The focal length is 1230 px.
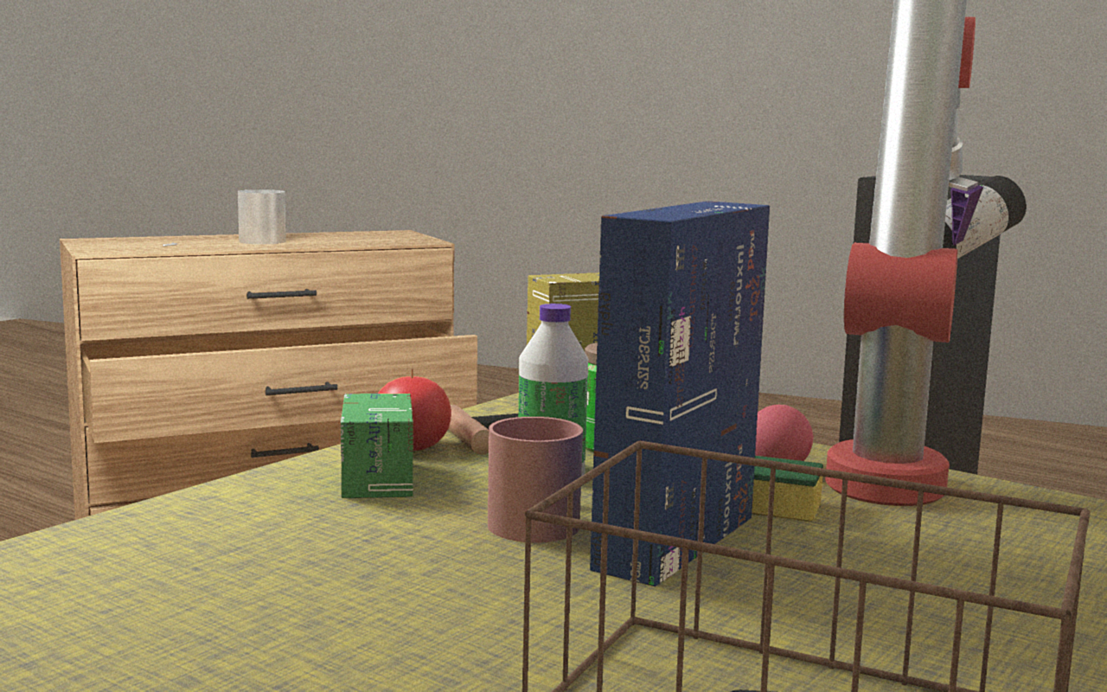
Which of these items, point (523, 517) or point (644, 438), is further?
point (523, 517)

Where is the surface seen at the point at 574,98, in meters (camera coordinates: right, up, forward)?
(0.078, 0.917, 4.556)

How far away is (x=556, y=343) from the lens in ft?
3.842

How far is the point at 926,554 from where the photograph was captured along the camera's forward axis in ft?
3.348

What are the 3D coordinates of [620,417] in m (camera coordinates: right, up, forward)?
(0.051, -0.054, 0.931)

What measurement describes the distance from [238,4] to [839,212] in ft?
8.277

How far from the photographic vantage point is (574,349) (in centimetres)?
117.8

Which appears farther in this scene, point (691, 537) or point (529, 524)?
point (691, 537)

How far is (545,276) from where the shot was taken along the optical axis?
143.2 cm

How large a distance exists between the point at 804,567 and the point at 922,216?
23.27 inches

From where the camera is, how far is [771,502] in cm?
80.8

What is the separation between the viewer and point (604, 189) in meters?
4.581

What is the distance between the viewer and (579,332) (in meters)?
1.408

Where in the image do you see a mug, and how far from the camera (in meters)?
(532,475), 1.015 meters

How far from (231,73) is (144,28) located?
0.449 meters

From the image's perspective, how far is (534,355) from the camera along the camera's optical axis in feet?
3.847

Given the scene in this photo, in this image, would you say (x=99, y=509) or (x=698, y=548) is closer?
(x=698, y=548)

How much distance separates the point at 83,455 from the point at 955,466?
1839 millimetres
